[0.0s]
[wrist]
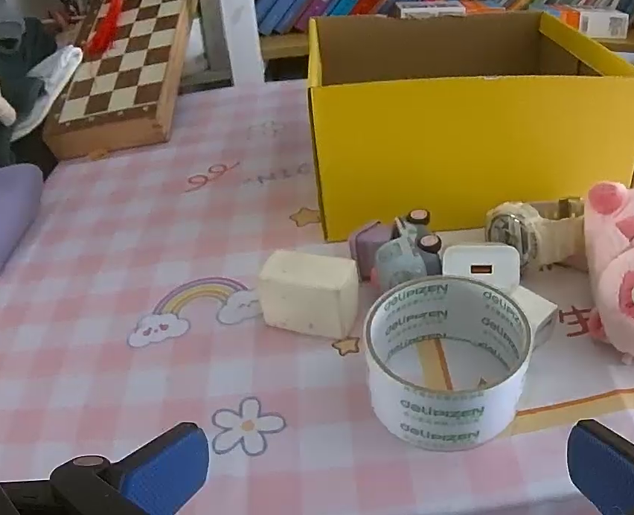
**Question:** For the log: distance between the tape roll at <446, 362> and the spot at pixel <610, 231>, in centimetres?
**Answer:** 11.9

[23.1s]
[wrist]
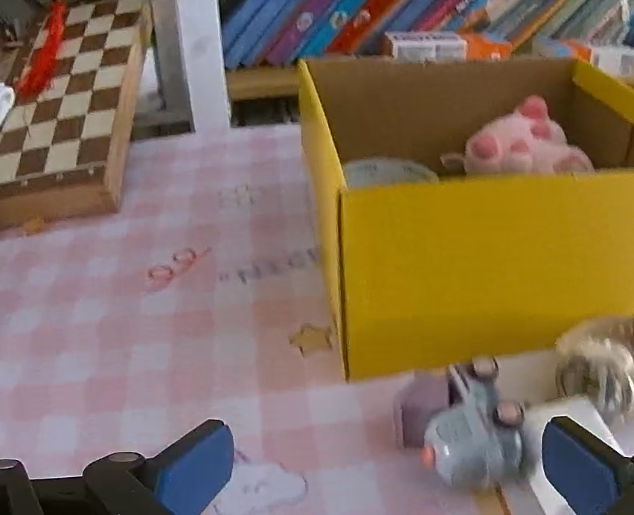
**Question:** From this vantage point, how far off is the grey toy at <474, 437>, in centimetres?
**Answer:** 21.9

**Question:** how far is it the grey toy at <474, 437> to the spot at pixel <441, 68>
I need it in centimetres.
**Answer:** 29.7

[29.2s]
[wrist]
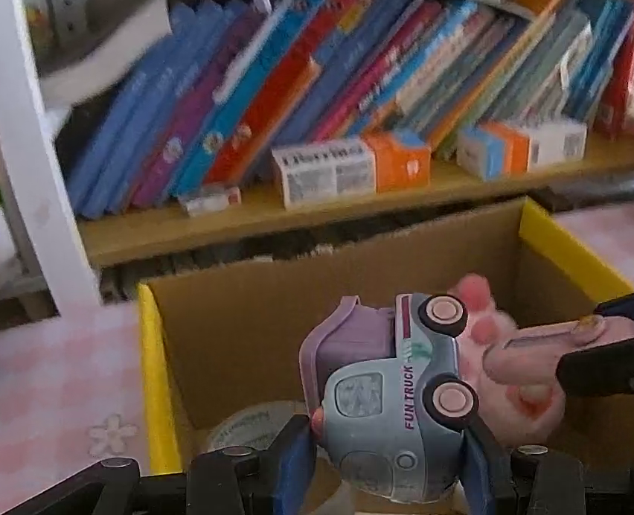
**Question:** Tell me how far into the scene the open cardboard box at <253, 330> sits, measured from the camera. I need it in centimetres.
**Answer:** 31.4

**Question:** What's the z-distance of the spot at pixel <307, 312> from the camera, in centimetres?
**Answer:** 31.8

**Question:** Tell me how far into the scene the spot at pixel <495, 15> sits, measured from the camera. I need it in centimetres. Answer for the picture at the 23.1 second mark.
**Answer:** 63.4

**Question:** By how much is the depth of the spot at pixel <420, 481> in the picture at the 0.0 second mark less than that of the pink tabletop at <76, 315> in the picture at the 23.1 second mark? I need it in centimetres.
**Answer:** 11.8

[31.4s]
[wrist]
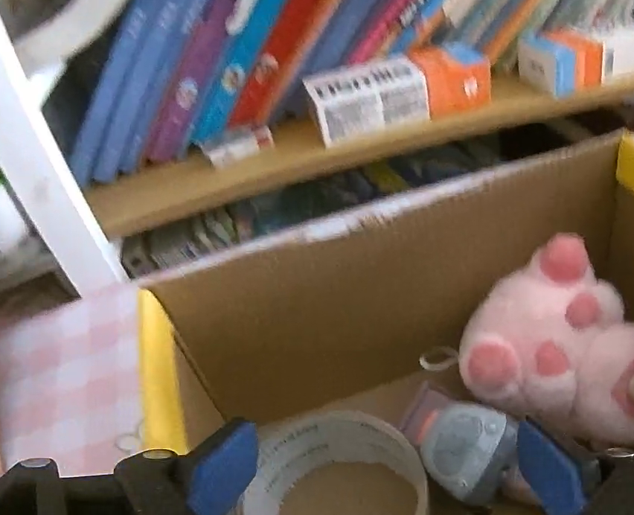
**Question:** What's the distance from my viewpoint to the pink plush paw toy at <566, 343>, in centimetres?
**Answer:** 21.9

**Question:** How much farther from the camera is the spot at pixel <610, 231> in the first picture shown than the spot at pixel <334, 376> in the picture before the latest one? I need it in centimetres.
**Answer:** 13.7

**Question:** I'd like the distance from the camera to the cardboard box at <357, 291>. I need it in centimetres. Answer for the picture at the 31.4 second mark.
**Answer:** 24.8

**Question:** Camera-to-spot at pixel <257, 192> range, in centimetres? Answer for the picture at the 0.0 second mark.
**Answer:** 47.4

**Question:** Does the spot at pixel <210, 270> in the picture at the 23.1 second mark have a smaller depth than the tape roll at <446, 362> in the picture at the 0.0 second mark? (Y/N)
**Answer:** N

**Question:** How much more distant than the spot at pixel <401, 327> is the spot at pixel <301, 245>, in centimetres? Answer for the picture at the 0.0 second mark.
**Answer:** 10.1

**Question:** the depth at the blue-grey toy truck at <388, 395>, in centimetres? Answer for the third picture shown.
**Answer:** 13.3

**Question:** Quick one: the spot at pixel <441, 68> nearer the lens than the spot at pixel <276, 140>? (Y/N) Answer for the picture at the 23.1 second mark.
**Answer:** Y

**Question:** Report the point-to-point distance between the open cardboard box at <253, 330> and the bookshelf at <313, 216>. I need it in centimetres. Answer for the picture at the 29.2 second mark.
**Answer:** 21.3

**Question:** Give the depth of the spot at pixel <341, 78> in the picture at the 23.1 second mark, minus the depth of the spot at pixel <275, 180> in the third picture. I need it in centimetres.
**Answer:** -11.4

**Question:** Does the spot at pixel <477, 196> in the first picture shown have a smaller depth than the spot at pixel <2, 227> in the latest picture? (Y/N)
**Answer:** Y

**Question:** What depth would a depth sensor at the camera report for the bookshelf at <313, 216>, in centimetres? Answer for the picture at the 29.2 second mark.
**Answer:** 50.9

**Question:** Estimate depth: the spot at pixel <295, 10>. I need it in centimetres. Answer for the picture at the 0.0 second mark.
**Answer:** 73.4

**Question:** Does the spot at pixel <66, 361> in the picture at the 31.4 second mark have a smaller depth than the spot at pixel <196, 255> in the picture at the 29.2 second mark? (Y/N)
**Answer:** Y

